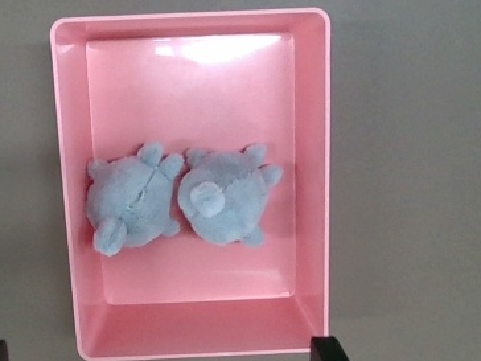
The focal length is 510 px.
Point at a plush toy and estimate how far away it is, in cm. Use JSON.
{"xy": [130, 195], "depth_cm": 49.6}
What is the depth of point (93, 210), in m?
0.505
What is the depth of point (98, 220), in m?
0.501
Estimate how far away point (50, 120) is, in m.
0.549
